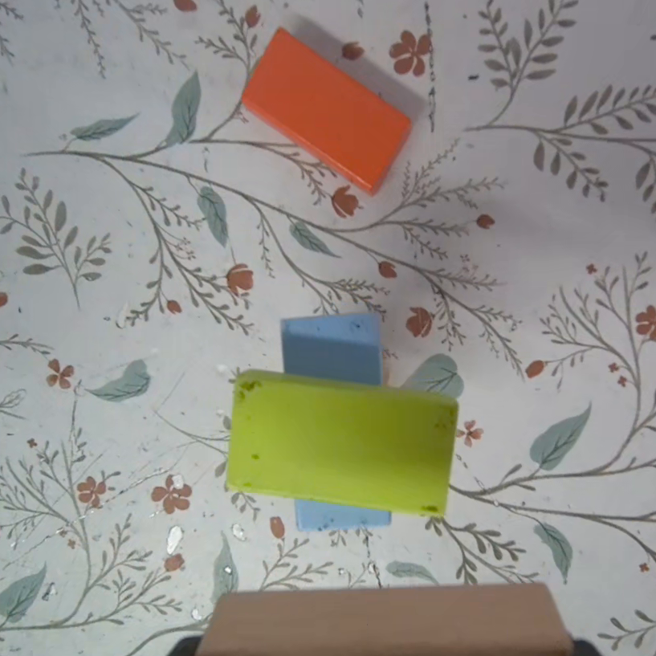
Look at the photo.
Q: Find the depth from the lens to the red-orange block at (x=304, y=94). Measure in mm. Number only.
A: 205
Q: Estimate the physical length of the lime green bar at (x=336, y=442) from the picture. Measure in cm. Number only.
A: 5.8
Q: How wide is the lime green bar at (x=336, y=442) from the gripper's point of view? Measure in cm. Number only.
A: 3.0
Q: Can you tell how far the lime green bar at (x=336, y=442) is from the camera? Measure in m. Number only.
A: 0.141
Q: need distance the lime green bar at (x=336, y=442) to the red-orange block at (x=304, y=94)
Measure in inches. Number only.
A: 5.2
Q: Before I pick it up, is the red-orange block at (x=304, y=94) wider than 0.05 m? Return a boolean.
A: False
